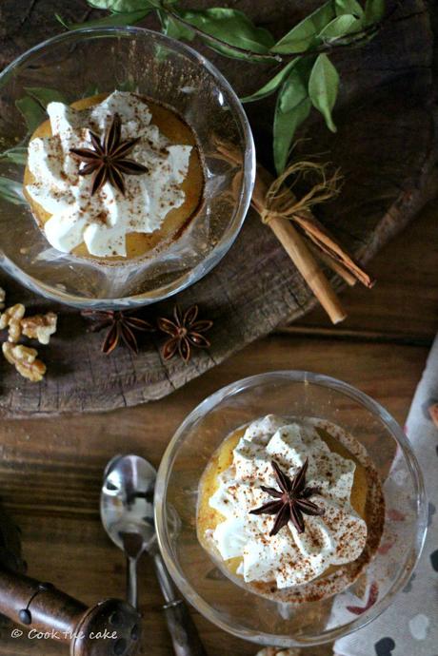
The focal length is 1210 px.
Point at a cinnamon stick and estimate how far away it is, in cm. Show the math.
Position in the image: (299, 251)
Endpoints: (257, 167), (341, 319)
Apparent span = √((341 - 257)² + (319 - 167)²) = 174 px
Physical span ≈ 7.8 cm
Distance from the camera = focal length × physical span / apparent span = 1210 × 7.8 / 174 = 54.2 cm
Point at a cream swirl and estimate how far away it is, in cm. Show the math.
Position in the image: (287, 543)
Endpoints: (271, 415), (298, 583)
Apparent span = √((298 - 271)² + (583 - 415)²) = 170 px
Physical span ≈ 7.1 cm
Distance from the camera = focal length × physical span / apparent span = 1210 × 7.1 / 170 = 50.5 cm
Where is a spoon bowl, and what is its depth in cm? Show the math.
Position in the image: (129, 500)
Endpoints: (125, 548), (127, 455)
Apparent span = √((127 - 125)² + (548 - 455)²) = 93 px
Physical span ≈ 4.3 cm
Distance from the camera = focal length × physical span / apparent span = 1210 × 4.3 / 93 = 55.9 cm
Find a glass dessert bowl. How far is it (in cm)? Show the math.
Position in the image: (298, 507)
Endpoints: (260, 376), (321, 642)
Apparent span = √((321 - 260)² + (642 - 376)²) = 273 px
Physical span ≈ 12.1 cm
Distance from the camera = focal length × physical span / apparent span = 1210 × 12.1 / 273 = 53.6 cm
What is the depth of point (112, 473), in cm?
56.6
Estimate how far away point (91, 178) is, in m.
0.48
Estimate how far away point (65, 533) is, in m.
0.57
